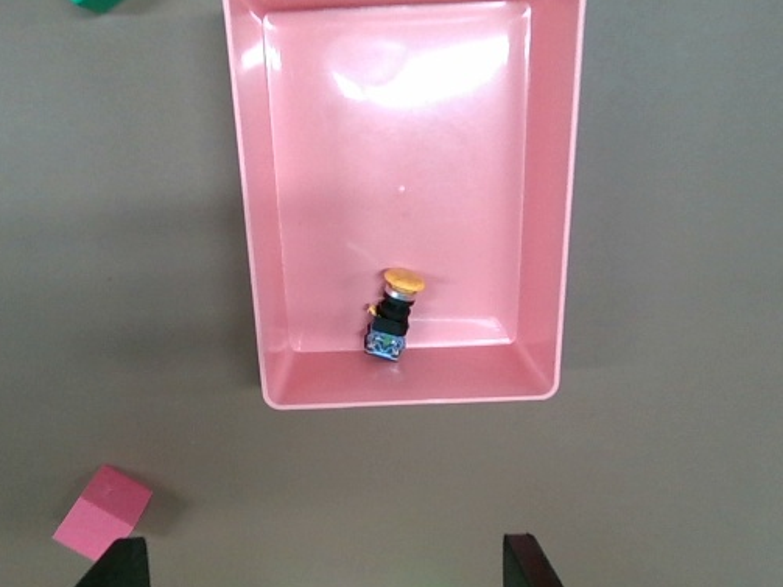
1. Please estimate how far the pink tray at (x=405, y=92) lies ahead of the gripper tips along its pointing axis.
37.1 centimeters along the approach axis.
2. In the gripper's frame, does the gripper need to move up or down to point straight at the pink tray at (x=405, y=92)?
It's up.
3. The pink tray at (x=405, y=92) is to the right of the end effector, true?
Yes.
